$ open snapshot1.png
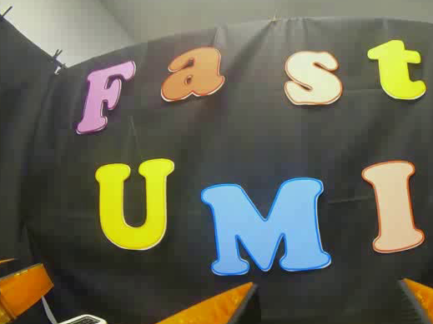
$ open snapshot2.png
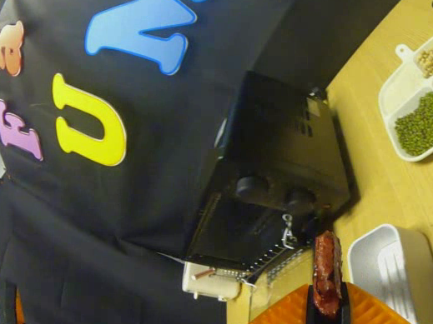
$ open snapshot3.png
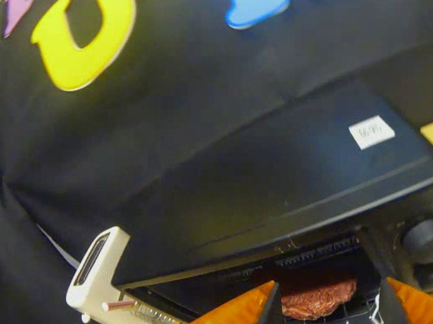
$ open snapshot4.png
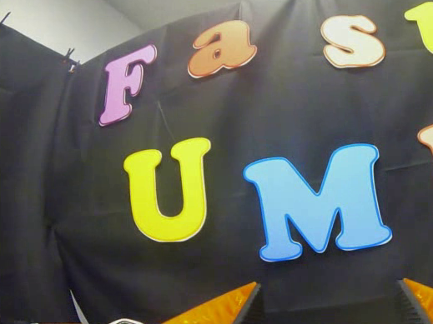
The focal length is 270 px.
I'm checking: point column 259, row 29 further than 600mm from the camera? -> Yep
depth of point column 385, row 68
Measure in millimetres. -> 606mm
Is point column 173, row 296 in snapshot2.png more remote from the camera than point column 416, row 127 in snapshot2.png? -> Yep
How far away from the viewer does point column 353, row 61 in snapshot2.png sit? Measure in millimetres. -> 440mm
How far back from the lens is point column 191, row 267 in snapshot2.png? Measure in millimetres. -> 692mm
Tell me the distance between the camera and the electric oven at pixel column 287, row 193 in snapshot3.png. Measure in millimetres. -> 195mm
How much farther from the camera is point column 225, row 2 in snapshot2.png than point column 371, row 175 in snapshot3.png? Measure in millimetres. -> 309mm
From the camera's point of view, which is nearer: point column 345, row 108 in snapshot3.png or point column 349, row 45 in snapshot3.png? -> Point column 345, row 108 in snapshot3.png
